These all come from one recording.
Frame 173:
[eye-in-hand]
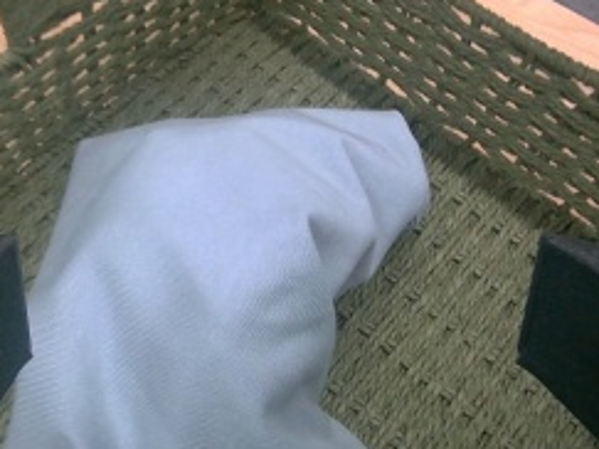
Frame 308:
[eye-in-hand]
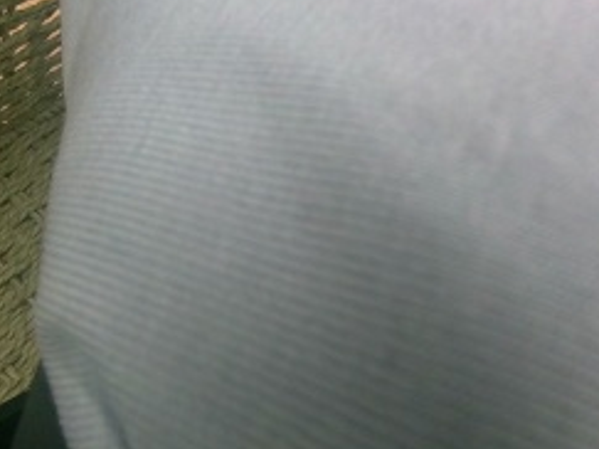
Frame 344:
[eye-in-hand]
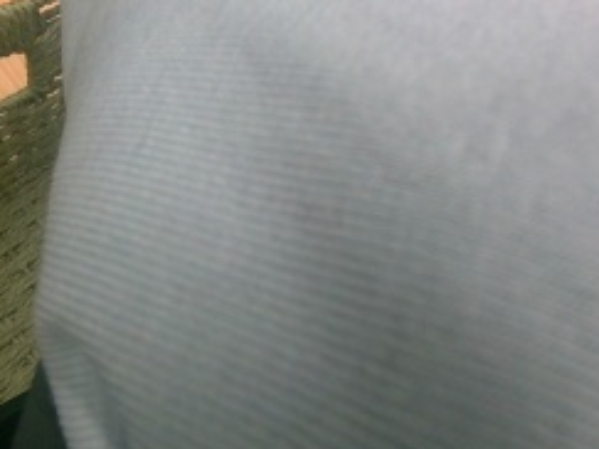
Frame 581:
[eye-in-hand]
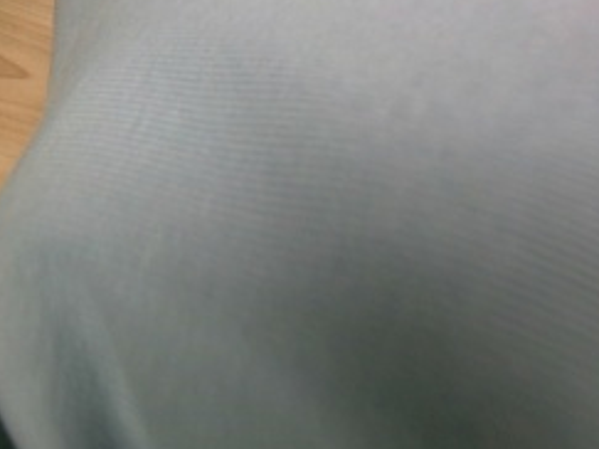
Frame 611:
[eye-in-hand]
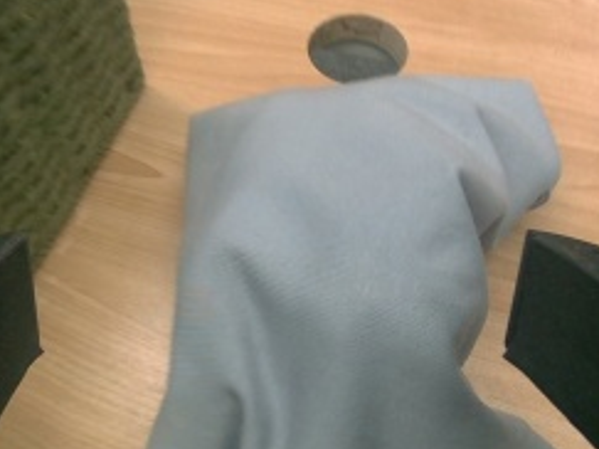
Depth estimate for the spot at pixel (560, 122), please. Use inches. 10.2in
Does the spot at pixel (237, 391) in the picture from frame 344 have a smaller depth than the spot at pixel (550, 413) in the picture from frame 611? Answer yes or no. yes
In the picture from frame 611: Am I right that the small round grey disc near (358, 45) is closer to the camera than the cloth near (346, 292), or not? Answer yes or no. no
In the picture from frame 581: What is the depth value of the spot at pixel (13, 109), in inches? 5.5in
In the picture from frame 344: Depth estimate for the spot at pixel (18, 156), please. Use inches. 10.0in
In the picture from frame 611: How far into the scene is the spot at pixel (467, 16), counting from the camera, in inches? 11.5in
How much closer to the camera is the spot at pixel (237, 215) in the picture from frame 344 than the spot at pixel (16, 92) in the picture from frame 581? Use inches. 3.2in
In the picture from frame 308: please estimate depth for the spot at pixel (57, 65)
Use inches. 8.3in
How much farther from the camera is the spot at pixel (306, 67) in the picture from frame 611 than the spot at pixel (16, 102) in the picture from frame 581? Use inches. 5.0in
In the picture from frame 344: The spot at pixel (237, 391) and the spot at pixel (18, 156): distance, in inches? 9.7in
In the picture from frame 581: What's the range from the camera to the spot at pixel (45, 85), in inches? 5.7in
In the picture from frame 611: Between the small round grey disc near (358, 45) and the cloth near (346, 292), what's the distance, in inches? 7.6in
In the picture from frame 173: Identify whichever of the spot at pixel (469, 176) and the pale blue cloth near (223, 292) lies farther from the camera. the spot at pixel (469, 176)
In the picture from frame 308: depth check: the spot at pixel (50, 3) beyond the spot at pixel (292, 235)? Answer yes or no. yes
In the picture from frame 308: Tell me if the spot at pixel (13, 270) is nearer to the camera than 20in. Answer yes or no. yes
